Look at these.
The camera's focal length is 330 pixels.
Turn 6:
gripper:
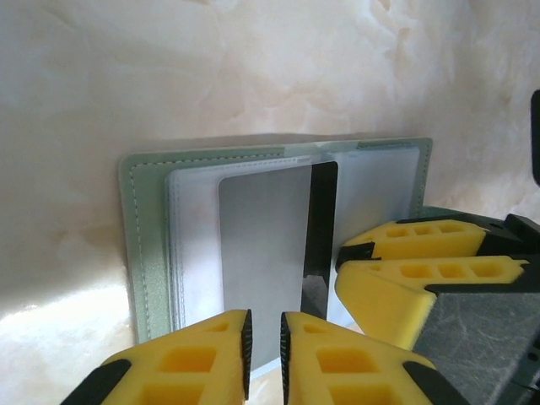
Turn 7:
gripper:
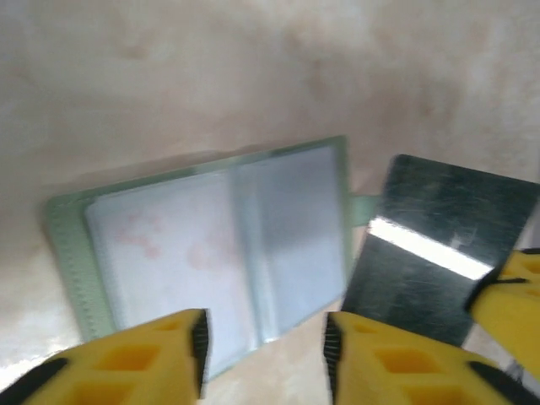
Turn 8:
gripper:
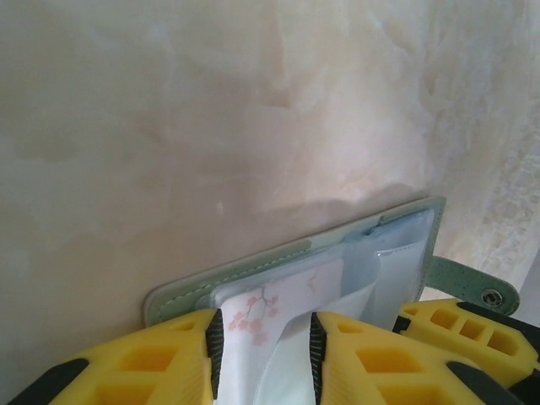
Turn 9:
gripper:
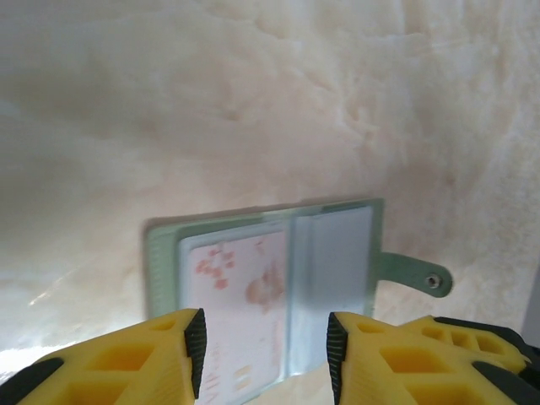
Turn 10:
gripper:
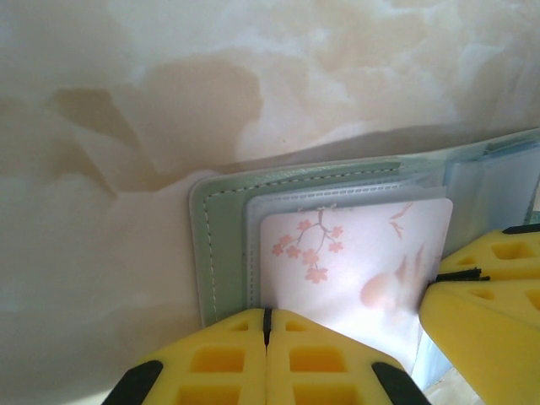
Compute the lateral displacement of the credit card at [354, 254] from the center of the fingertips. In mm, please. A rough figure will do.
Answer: 25mm to the right
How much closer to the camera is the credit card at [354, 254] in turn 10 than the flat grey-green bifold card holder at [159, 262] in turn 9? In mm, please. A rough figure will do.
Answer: 46mm
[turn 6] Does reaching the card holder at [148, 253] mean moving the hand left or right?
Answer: Left
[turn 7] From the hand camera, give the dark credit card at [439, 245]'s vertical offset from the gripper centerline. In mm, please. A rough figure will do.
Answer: 7mm up
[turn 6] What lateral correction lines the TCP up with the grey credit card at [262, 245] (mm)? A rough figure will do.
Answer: 2mm to the left
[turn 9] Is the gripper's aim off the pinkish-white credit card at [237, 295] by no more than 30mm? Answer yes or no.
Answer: No
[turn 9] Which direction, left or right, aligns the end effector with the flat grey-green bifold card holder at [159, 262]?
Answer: Left
